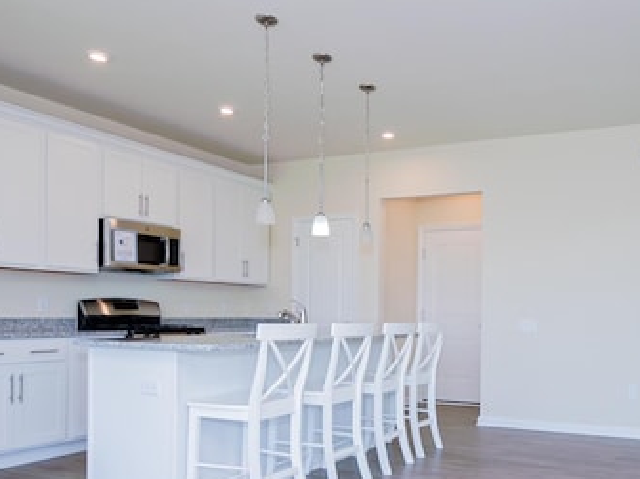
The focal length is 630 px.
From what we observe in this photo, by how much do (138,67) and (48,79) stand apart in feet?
2.68

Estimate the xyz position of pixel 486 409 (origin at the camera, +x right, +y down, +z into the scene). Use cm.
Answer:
(165, 168, 592)

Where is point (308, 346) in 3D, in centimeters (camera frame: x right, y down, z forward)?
(-5, 58, 341)

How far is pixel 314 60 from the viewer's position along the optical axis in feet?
14.8

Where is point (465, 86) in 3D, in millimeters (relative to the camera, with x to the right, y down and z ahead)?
(1119, -1154, 4795)

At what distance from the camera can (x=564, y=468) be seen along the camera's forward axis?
13.6 feet

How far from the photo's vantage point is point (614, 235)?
5.44m

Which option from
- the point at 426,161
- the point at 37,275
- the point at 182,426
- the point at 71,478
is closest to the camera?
the point at 182,426

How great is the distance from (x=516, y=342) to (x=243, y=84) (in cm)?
337

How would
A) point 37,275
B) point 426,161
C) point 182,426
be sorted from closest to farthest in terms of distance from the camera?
point 182,426 < point 37,275 < point 426,161

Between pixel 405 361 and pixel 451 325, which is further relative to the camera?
pixel 451 325

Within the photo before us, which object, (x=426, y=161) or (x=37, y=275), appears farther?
(x=426, y=161)

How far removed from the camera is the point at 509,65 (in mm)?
4346

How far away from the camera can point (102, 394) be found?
12.0 feet

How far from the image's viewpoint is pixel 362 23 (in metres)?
3.91

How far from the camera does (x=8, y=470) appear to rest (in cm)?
463

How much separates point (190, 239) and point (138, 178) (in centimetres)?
80

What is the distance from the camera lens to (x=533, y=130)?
5.80m

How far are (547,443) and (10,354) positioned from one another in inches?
164

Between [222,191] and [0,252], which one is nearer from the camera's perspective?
[0,252]

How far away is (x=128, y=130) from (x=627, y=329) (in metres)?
5.11

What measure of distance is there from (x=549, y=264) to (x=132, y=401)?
3934 millimetres

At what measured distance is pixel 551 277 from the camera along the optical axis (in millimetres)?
5721
